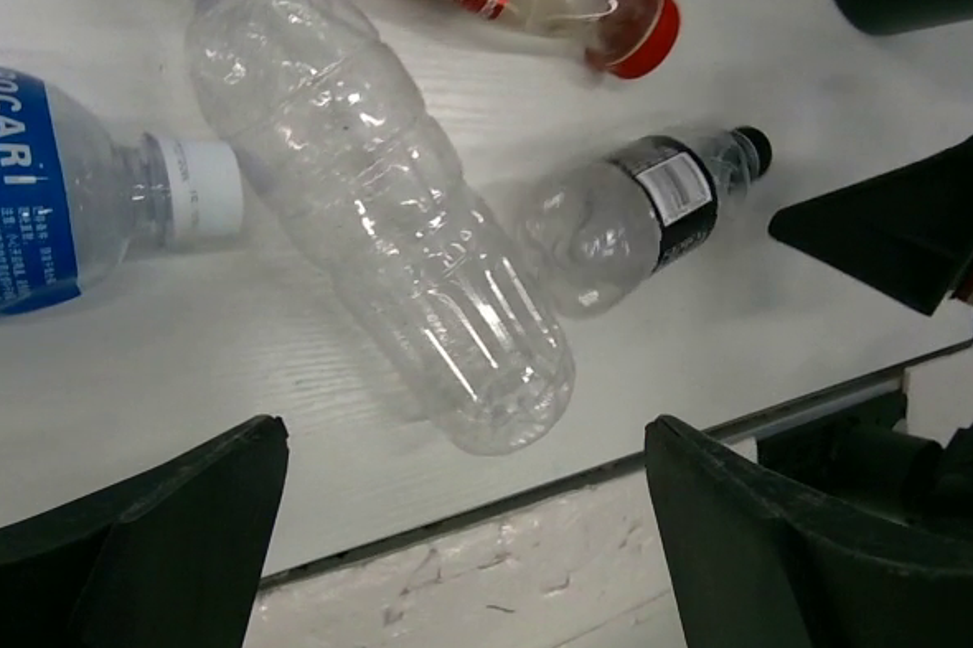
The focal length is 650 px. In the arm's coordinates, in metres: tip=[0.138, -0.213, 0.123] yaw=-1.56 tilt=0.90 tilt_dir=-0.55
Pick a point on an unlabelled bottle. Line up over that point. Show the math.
Unlabelled bottle: at (315, 106)
Going straight down, the gripper lands at: (300, 355)
Offset right in the image: about -0.005 m, after correcting for the viewing angle (in raw pixels, the point is right of the landing spot)
Offset up in the image: about 0.084 m
Image right, in the arm's axes = (cos(yaw), sin(yaw)) = (cos(-1.56), sin(-1.56)) = (0.011, -1.000)
Image up, in the arm's axes = (-sin(yaw), cos(yaw)) = (1.000, 0.011)
Move = offset right * image right + offset up * image up = -0.005 * (0.011, -1.000) + 0.084 * (1.000, 0.011) = (0.084, 0.006) m
New position = tip + move = (0.138, -0.213) + (0.084, 0.006) = (0.222, -0.207) m
Length of the move = sqrt(0.084^2 + 0.006^2) = 0.084 m
Lined up before the move (within 0.02 m)? 0.084 >= 0.02, so no
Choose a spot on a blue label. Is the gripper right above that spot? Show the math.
Blue label: at (15, 230)
Going straight down, the gripper lands at: (300, 355)
Offset right in the image: about -0.084 m
Offset up in the image: about 0.046 m
Image right, in the arm's axes = (cos(yaw), sin(yaw)) = (cos(-1.56), sin(-1.56)) = (0.011, -1.000)
Image up, in the arm's axes = (-sin(yaw), cos(yaw)) = (1.000, 0.011)
Move = offset right * image right + offset up * image up = -0.084 * (0.011, -1.000) + 0.046 * (1.000, 0.011) = (0.045, 0.085) m
New position = tip + move = (0.138, -0.213) + (0.045, 0.085) = (0.183, -0.128) m
Length of the move = sqrt(0.045^2 + 0.085^2) = 0.096 m
Lined up (within 0.02 m)? 0.096 >= 0.02, so no
